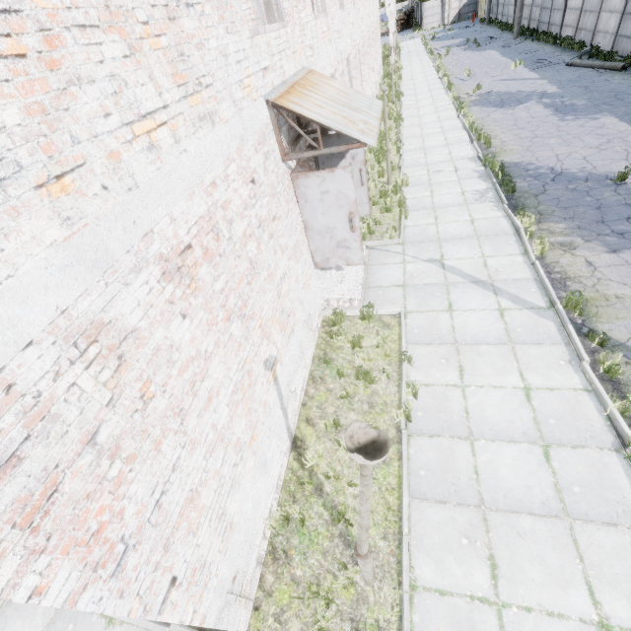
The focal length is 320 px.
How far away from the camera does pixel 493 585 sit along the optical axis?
3.83 meters

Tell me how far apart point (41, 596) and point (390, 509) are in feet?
13.1

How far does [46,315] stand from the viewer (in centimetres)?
190

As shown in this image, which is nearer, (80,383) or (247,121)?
(80,383)

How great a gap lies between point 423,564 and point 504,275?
632cm

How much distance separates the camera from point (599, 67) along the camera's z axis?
17.5m

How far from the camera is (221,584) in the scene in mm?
3523

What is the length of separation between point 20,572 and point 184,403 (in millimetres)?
1463

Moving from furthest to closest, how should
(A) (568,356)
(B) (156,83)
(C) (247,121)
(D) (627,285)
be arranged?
(D) (627,285)
(A) (568,356)
(C) (247,121)
(B) (156,83)

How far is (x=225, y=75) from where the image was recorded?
3.89 metres

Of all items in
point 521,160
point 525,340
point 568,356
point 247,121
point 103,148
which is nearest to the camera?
point 103,148

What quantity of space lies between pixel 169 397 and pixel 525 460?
5.04 meters

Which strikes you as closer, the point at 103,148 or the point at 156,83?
the point at 103,148

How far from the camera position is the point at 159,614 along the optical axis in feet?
8.74

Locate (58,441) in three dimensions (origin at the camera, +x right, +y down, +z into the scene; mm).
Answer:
(-1582, 774, 1943)

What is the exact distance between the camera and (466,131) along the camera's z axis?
49.6 ft

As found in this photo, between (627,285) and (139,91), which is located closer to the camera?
(139,91)

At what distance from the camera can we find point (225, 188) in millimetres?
3820

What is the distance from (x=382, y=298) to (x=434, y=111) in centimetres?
1682

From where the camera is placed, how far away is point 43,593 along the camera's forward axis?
6.05ft

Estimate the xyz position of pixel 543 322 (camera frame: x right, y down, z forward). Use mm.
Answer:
(4626, 150, 6395)

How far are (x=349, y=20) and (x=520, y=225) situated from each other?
38.4ft

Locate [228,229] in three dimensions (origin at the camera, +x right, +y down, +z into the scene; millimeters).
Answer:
(-1067, -1055, 3859)
